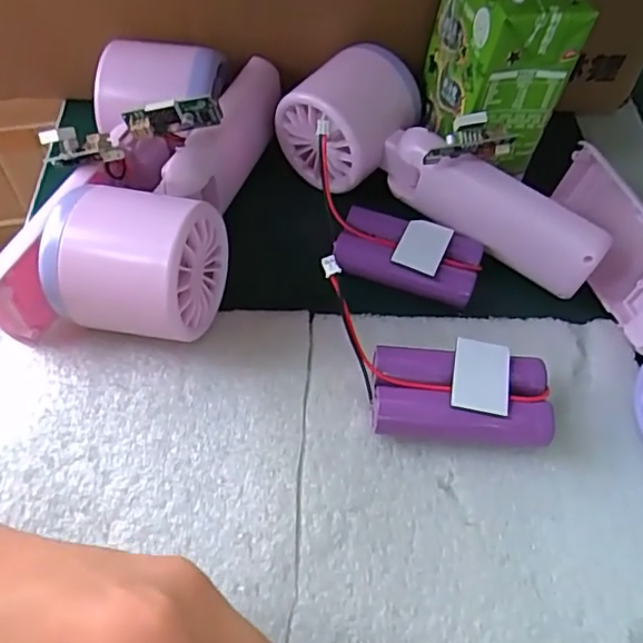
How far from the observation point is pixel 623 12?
32.3cm

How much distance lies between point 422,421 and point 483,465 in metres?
0.03

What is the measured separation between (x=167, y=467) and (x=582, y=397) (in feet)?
0.55

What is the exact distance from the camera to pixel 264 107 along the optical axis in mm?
309

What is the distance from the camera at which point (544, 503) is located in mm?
231

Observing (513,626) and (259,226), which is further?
(259,226)

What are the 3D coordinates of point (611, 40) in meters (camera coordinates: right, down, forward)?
(0.155, -0.150, 0.333)

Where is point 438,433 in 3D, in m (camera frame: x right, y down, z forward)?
(0.045, 0.042, 0.237)

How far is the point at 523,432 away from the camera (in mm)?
235

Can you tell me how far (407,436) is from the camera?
0.24 meters

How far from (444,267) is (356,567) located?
13.8cm

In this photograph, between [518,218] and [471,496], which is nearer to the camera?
[471,496]

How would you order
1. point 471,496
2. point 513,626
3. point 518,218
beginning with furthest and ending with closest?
1. point 518,218
2. point 471,496
3. point 513,626

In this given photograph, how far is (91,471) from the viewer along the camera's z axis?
9.00 inches

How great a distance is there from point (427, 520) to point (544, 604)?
47 millimetres

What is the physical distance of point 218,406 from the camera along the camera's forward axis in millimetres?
242

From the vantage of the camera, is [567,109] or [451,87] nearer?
[451,87]

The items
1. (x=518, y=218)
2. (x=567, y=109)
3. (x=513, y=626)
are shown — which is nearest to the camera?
(x=513, y=626)

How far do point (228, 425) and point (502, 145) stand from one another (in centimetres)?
16.8

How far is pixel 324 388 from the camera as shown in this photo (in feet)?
0.82

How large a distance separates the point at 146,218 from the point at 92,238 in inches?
0.89

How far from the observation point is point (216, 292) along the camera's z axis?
26.3cm

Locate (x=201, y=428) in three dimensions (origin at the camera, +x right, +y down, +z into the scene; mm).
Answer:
(-46, 41, 238)
